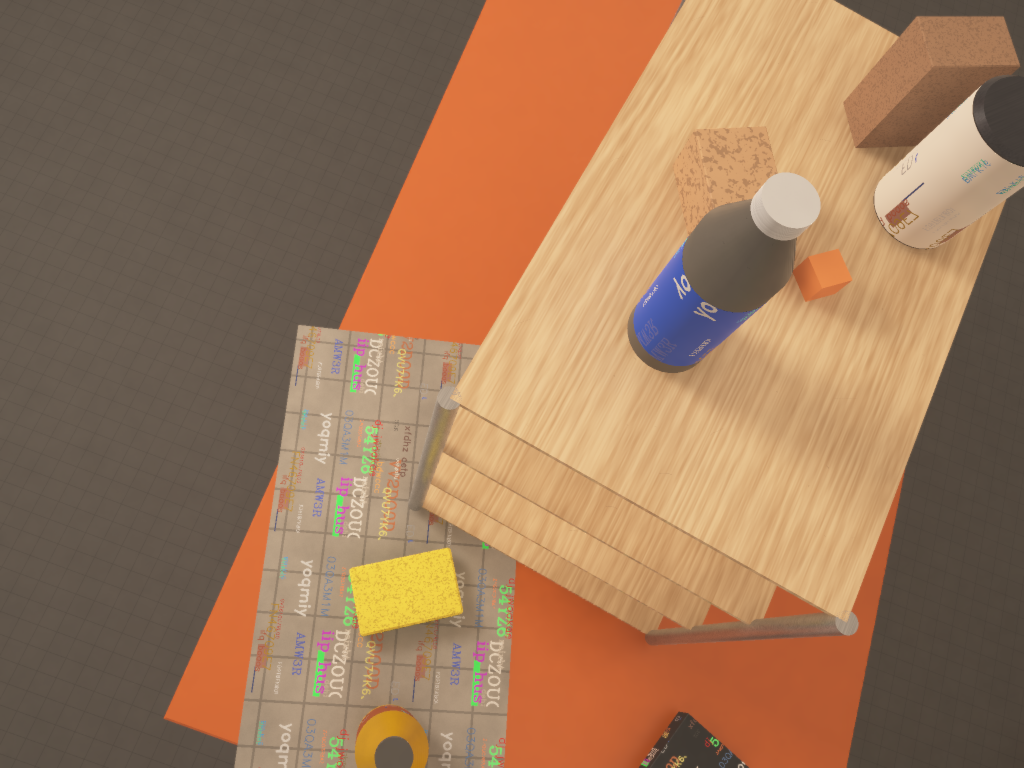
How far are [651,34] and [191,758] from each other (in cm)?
136.3

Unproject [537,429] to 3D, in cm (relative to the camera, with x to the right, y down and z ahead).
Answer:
(1.6, 2.9, 56.7)

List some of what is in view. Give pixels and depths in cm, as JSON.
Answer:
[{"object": "sponge", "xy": [405, 591], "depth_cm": 89.4}, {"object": "box", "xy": [721, 169], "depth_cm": 59.0}]

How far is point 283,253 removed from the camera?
181.1 centimetres

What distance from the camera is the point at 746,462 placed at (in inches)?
22.94

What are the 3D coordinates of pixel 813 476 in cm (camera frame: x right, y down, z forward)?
(19.9, 6.1, 58.7)

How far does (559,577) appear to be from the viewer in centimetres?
94.1

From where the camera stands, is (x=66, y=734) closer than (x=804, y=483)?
No

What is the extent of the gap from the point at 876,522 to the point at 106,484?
143.3 centimetres

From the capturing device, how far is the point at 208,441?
167.7cm

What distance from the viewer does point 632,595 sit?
813 millimetres

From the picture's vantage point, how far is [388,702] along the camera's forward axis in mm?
883

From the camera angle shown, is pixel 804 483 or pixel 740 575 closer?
pixel 804 483

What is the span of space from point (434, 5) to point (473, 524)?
1.507m

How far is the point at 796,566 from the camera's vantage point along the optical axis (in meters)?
0.567

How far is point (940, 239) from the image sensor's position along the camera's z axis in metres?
0.634

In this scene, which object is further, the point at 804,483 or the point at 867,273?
the point at 867,273

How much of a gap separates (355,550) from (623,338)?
0.451 metres
